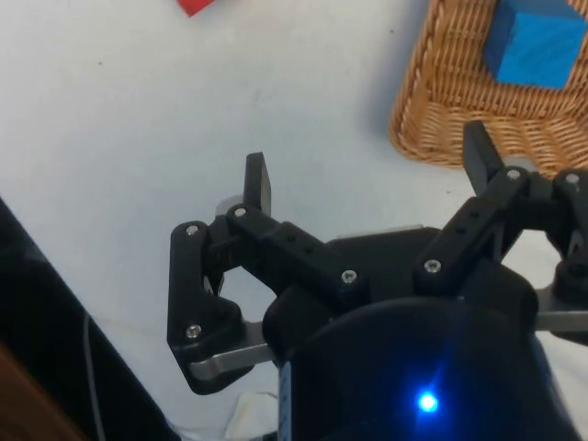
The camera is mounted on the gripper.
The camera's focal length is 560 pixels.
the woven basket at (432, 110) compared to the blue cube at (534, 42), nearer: the blue cube
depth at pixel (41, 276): 765mm
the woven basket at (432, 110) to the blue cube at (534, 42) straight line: 103mm
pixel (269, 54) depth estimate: 475mm
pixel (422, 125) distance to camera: 460mm
